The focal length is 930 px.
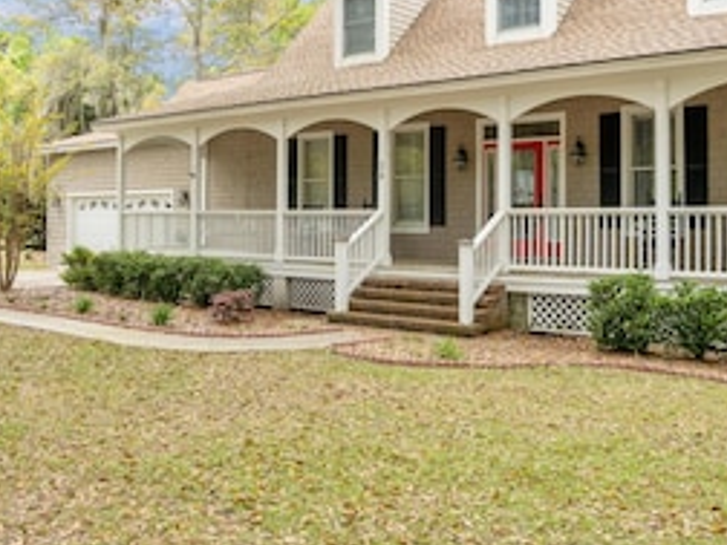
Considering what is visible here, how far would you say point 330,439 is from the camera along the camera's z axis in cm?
705

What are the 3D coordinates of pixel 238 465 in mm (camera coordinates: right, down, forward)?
(-832, 1270, 6332)

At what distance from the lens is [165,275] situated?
16083 mm

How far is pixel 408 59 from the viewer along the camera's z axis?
1572 centimetres

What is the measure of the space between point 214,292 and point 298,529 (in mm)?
10371

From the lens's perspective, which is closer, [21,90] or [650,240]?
[650,240]

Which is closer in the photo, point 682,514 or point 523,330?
point 682,514

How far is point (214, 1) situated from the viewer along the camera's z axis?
3376cm

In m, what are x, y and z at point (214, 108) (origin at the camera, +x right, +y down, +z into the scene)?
(-2.63, -2.94, 16.43)

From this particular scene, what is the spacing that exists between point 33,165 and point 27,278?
5.53 meters

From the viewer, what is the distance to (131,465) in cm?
633

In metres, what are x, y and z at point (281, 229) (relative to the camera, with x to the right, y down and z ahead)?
(-1.37, -0.75, 15.57)

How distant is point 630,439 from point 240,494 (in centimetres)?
303

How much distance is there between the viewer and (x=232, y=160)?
763 inches

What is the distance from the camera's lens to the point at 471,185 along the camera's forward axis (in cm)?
1555

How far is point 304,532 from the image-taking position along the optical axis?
16.6 feet

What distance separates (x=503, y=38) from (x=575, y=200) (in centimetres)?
285

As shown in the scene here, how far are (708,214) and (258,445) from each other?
6785 millimetres

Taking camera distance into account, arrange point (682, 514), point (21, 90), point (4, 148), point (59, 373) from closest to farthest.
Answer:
point (682, 514), point (59, 373), point (4, 148), point (21, 90)

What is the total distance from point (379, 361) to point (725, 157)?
19.3 feet

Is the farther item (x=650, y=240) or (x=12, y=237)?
(x=12, y=237)

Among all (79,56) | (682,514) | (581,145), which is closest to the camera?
(682,514)

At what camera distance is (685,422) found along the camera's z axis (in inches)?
300
